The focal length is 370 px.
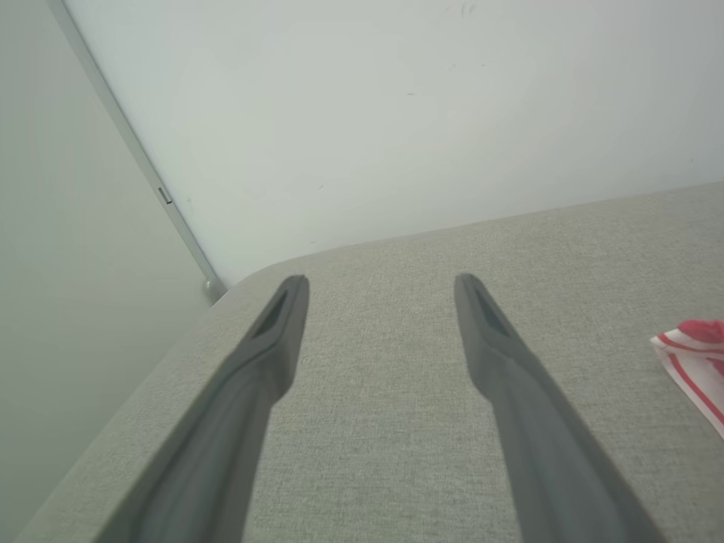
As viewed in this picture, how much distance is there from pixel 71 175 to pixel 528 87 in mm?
769

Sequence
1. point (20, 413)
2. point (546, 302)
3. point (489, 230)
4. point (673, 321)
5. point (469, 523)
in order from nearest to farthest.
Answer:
point (469, 523)
point (673, 321)
point (546, 302)
point (489, 230)
point (20, 413)

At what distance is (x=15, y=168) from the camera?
1.887 ft

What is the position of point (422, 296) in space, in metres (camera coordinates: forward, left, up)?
(0.354, -0.059, -0.024)

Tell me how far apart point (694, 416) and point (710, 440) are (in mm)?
14

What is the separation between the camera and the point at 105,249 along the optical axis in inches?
27.60

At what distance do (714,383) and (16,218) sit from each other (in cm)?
82.4

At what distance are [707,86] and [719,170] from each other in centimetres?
14.1

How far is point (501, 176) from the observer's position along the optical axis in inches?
24.73

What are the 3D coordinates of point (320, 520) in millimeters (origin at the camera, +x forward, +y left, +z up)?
(211, 23, -140)

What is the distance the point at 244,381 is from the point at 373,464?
0.180 meters

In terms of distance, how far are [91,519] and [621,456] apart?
0.348 meters

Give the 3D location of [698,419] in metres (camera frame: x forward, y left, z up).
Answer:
(0.178, -0.180, -0.080)

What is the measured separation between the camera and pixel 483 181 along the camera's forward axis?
2.106ft

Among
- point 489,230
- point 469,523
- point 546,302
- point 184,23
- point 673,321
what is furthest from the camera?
point 184,23

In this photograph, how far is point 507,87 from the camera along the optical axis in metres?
0.549

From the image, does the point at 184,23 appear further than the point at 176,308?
No

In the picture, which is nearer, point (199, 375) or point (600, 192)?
point (199, 375)

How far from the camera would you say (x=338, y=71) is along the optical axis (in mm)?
605

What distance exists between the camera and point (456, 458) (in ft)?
0.690

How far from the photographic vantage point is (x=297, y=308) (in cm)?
9.7

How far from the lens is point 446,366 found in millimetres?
268
